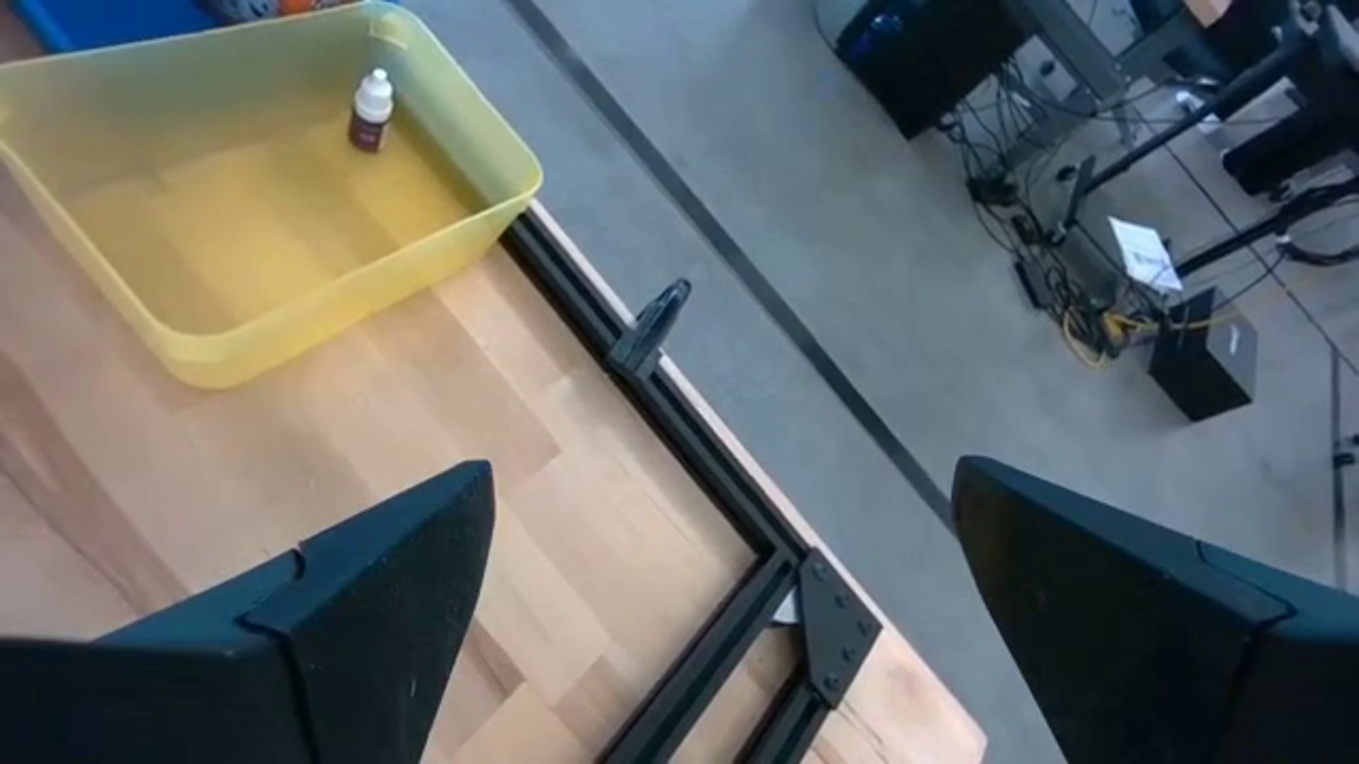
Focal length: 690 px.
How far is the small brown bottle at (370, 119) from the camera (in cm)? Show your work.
Physical size: about 4.5 cm
Edges: (366, 151), (377, 69)
Size in pixels = sqrt((377 - 366)^2 + (151 - 69)^2) = 83 px
Depth = focal length * physical size / size in pixels = 690 * 4.5 / 83 = 37.4 cm
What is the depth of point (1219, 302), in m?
2.765
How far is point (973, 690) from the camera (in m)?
1.500
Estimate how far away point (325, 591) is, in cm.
6.5
